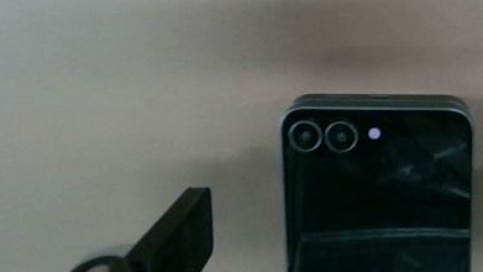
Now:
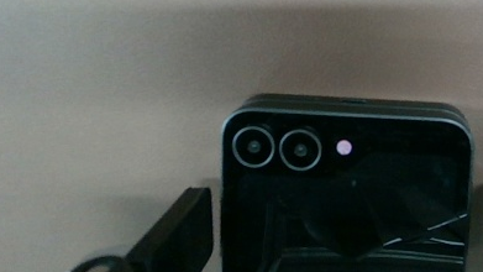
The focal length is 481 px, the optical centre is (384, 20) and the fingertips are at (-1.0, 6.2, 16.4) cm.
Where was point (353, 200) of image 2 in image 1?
[383, 175]
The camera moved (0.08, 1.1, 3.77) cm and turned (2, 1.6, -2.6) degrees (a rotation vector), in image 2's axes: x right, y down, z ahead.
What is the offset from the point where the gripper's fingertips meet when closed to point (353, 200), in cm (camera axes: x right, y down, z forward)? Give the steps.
Match in image 1: (383, 175)
Lens distortion: small
Corrected for the turn = (383, 175) rotated by (-2, -1.6, 2.6) degrees = (362, 193)
Parallax in x = 362 - 353 = 9 px, too small to triangulate
Estimated depth ≈ 13.4 cm
Right of the camera = (x - centre x) · depth / focal length = (353 - 384) · 13.4 / 481 = -0.9 cm
Down from the camera = (y - centre y) · depth / focal length = (200 - 20) · 13.4 / 481 = 5.0 cm
From the fingertips = (right, down, depth) - fingertips = (-0.9, 5.0, 13.4) - (-1.0, 6.2, 16.4) = (0.1, -1.2, -3.0) cm
Between the fingers? maybe
